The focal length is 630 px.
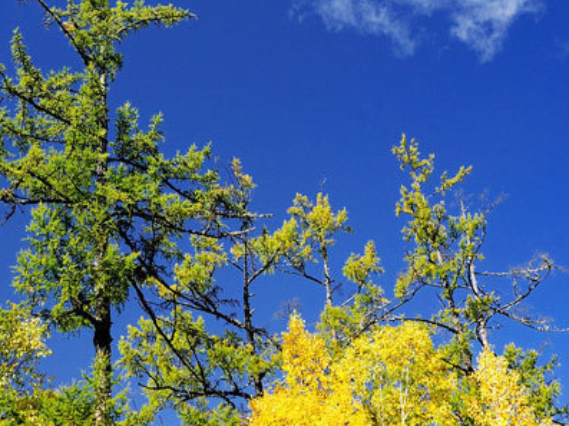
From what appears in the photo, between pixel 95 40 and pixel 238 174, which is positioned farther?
pixel 238 174

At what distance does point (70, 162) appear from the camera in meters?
15.1

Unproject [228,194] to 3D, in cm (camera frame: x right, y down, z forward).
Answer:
(-163, -55, 1735)

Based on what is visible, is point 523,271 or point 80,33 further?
point 523,271

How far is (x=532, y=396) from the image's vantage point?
2287 centimetres

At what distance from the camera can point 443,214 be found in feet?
80.1

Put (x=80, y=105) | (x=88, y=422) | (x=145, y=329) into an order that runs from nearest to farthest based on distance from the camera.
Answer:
1. (x=88, y=422)
2. (x=80, y=105)
3. (x=145, y=329)

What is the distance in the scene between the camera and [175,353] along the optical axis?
67.4ft

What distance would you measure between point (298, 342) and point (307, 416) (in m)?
2.93

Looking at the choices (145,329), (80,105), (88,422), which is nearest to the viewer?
(88,422)

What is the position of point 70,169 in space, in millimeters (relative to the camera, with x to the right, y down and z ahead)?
(-5377, -1086, 15142)

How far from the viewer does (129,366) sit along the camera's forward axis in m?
21.5

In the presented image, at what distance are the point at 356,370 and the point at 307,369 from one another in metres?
1.41

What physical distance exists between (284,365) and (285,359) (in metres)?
0.19

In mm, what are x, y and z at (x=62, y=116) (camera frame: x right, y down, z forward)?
(-6081, -2620, 16335)

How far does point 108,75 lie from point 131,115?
1.51 metres

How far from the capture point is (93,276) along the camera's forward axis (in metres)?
14.6

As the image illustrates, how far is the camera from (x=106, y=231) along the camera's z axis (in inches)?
590

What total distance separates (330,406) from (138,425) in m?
5.80

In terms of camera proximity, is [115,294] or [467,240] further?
[467,240]

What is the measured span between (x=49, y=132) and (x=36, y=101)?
0.95 m

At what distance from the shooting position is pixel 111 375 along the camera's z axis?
558 inches

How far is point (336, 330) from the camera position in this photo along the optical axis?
23.4 m
